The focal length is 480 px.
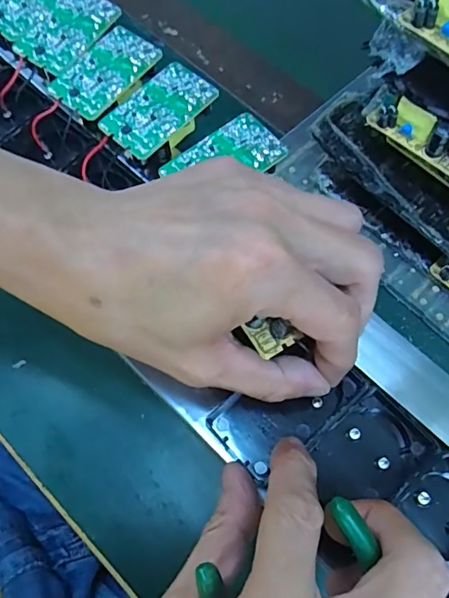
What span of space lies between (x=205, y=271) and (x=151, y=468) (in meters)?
0.174

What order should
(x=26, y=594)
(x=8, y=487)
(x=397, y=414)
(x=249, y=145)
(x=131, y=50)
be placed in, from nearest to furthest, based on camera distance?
(x=397, y=414), (x=249, y=145), (x=131, y=50), (x=26, y=594), (x=8, y=487)

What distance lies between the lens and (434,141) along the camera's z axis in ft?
0.886

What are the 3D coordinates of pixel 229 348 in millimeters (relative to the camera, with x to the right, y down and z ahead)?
(2, 20, 196)

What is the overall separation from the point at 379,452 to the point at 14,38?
319mm

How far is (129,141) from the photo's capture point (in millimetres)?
272

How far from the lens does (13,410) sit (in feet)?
1.016

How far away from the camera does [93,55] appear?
0.297 meters

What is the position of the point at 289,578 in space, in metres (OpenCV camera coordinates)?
(0.021, 0.089, 0.149)

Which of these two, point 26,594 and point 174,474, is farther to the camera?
point 26,594

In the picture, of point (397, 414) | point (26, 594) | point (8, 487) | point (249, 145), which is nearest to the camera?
point (397, 414)

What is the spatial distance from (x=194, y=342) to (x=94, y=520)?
0.542ft

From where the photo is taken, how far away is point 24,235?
0.605 feet

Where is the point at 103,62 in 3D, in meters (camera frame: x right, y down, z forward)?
(-0.071, -0.140, 0.295)

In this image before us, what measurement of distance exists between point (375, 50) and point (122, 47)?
5.87 inches

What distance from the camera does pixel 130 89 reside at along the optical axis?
28.8 cm

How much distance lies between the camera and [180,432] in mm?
297

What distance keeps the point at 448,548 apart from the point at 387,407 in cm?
7.0

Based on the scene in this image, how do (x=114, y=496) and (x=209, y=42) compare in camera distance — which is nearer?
(x=114, y=496)

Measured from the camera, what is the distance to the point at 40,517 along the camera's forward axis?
0.400 metres

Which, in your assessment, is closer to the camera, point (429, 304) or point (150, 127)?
point (150, 127)

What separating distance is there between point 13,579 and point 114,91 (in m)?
0.341

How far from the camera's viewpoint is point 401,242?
32.6cm
